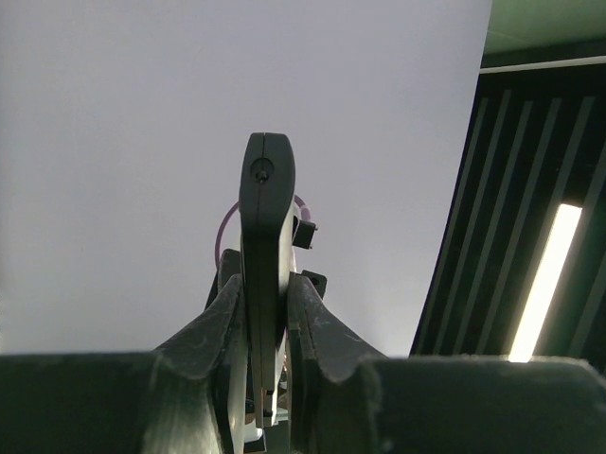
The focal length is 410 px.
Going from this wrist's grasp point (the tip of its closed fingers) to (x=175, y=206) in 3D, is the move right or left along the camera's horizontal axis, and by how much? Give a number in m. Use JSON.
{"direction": "left", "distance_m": 0.236}

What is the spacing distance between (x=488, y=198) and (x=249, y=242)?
2.514 meters

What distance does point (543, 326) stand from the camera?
6.358 ft

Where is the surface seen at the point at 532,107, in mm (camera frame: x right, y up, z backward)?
(1163, 609, -2138)

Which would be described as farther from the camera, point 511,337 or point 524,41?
point 511,337

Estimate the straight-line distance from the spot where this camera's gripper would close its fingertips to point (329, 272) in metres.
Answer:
0.789

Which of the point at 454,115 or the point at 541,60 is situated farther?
the point at 541,60

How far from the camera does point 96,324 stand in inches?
30.82

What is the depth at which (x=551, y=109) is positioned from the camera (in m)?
2.049

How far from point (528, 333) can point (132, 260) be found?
1.951 metres

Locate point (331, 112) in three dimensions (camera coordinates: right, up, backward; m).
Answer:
(0.057, 0.232, -0.830)

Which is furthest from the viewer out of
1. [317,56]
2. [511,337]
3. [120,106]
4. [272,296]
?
[511,337]

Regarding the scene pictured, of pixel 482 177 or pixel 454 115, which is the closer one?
pixel 454 115

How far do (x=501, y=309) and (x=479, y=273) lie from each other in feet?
0.760

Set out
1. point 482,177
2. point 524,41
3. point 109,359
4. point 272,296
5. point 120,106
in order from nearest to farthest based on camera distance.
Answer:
point 109,359
point 272,296
point 120,106
point 524,41
point 482,177

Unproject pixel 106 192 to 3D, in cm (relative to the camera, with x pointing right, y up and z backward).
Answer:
(-36.2, 6.4, -72.6)

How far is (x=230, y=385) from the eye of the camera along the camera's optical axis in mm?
70

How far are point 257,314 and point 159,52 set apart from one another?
0.710 m

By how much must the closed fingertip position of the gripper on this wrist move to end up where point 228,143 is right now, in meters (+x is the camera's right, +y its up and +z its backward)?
(-0.133, 0.181, -0.630)

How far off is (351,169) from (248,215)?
2.613 feet

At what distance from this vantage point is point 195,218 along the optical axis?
0.795 meters

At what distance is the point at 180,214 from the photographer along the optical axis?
783mm

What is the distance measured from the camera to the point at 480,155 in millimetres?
2430

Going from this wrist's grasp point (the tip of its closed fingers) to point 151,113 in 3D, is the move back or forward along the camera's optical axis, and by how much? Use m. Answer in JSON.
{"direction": "forward", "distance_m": 0.569}

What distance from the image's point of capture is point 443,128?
0.926 meters

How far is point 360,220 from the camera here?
0.919 meters

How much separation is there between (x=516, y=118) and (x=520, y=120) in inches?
1.39
